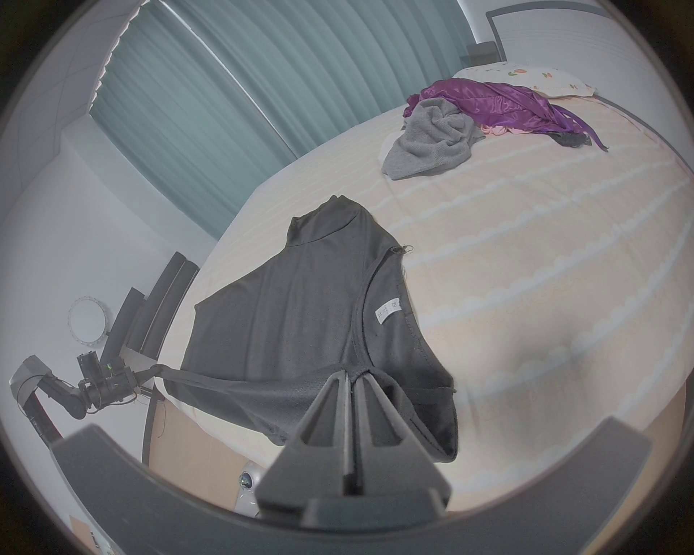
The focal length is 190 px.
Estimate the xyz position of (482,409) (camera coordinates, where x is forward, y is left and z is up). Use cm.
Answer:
(10.9, -10.9, -10.5)

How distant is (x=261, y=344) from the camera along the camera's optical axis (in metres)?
0.272

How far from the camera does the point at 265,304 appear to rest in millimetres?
326

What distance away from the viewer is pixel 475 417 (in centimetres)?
10.9

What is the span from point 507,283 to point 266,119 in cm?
178.8

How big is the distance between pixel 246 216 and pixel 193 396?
836mm

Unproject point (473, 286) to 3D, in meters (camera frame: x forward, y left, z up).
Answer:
(0.170, -0.130, -0.009)

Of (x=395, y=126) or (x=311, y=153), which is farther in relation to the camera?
(x=311, y=153)

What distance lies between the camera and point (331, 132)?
123.8cm

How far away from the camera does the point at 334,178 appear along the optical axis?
0.519 metres

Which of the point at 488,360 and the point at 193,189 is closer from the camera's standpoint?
the point at 488,360

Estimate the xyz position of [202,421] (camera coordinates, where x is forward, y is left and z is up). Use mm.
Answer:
(244, 276, -275)

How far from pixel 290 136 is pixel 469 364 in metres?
1.752

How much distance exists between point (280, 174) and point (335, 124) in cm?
60.0

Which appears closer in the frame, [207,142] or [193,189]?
[207,142]

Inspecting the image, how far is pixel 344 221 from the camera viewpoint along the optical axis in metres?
0.344

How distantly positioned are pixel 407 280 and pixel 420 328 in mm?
61

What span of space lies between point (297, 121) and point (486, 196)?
155.8 centimetres

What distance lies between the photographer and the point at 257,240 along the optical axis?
1.806 feet

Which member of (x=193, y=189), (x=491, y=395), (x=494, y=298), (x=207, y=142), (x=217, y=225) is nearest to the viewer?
(x=491, y=395)

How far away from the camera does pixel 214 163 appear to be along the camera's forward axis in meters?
1.408

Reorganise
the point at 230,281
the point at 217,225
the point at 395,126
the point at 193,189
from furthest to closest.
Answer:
the point at 217,225 > the point at 193,189 > the point at 395,126 > the point at 230,281

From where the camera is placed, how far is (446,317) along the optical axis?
0.555 feet
